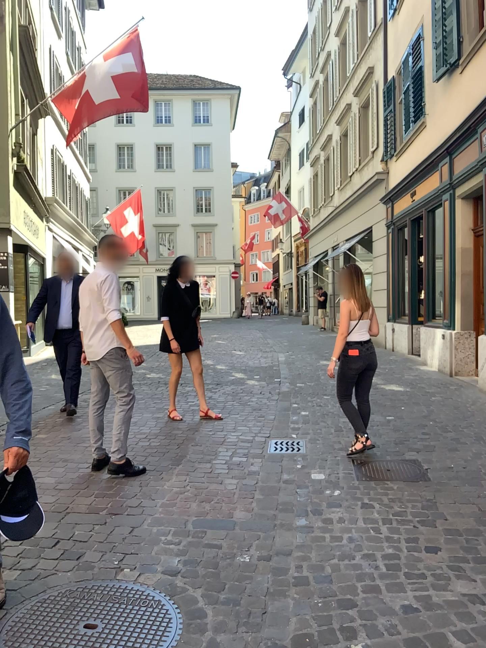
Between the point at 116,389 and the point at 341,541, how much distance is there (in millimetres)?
1945

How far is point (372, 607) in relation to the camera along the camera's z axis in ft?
7.46

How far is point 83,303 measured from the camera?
3953 millimetres

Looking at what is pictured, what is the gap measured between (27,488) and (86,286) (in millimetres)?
2263

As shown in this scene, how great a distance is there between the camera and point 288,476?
394 centimetres

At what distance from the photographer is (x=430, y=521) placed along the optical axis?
122 inches

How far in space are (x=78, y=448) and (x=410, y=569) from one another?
299cm

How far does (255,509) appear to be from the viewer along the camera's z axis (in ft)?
11.0

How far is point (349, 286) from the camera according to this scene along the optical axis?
14.3 feet

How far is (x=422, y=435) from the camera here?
475 cm

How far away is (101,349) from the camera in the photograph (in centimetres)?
398

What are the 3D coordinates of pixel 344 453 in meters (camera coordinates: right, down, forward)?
(0.83, 1.08, 4.47)

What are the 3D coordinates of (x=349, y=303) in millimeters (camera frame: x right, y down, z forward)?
(853, -149, 4398)

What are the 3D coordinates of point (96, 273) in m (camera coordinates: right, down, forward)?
(-1.07, -0.35, 3.91)

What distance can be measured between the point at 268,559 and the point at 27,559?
1199 mm

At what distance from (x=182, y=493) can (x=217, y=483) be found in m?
0.29

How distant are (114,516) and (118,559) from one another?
1.78 ft

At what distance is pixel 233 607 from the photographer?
231 cm
